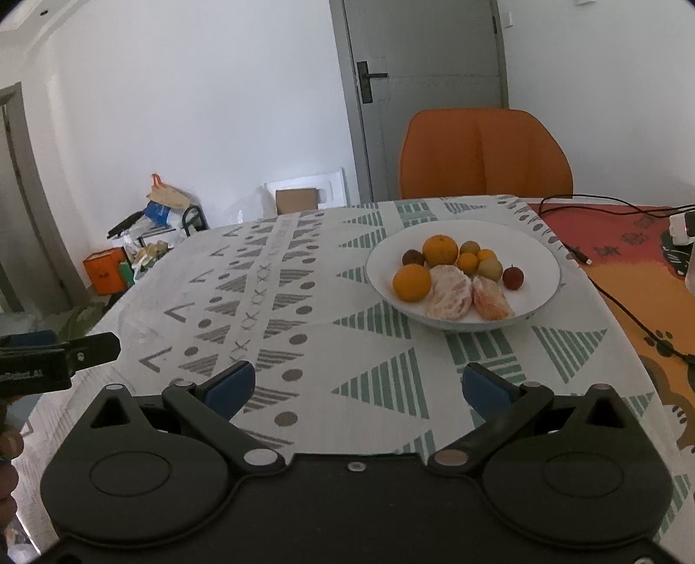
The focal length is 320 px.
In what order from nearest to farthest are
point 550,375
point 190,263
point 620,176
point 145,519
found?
point 145,519 → point 550,375 → point 190,263 → point 620,176

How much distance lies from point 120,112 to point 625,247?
2.58m

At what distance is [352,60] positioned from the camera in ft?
4.61

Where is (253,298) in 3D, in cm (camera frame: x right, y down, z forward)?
(-13.0, 1.5, 39.6)

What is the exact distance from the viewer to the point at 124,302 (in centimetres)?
44.4

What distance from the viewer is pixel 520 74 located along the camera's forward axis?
121.8 centimetres

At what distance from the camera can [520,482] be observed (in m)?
0.04

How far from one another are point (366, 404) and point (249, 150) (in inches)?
71.91

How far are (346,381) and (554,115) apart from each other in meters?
1.41

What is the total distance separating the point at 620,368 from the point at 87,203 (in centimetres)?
299.4

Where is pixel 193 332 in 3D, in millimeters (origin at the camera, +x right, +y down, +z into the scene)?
(-197, 55, 354)

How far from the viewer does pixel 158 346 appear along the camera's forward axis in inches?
13.30

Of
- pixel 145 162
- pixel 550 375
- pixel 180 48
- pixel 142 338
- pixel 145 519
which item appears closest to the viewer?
pixel 145 519

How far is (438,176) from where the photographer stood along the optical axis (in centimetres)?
77.2

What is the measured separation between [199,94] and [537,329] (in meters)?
2.03

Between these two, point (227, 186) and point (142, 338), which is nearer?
point (142, 338)

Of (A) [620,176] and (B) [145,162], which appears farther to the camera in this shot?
(B) [145,162]

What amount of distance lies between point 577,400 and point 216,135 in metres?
2.04

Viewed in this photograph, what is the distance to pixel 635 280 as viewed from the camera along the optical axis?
315 mm

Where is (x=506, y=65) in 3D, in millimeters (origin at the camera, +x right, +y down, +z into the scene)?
(815, -1212, 1328)

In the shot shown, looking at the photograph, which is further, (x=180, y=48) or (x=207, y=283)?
(x=180, y=48)

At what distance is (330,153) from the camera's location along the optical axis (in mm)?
1709

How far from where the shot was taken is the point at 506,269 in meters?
0.33
